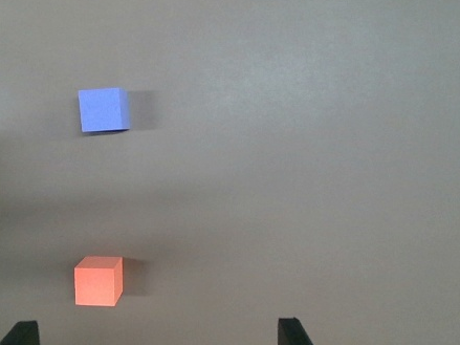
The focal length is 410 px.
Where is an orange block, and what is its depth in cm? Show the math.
Position in the image: (97, 274)
Edge pixels: (98, 256), (98, 305)
Size in the image = 305 - 256 = 49 px
True size: about 7.7 cm
Depth = focal length * true size / size in the image = 410 * 7.7 / 49 = 64.4 cm
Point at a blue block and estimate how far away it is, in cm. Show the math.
Position in the image: (105, 106)
Edge pixels: (79, 111), (127, 108)
Size in the image = sqrt((127 - 79)^2 + (111 - 108)^2) = 48 px
True size: about 7.0 cm
Depth = focal length * true size / size in the image = 410 * 7.0 / 48 = 59.8 cm
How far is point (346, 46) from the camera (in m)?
0.604
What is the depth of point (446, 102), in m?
0.606
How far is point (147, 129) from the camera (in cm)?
64.2
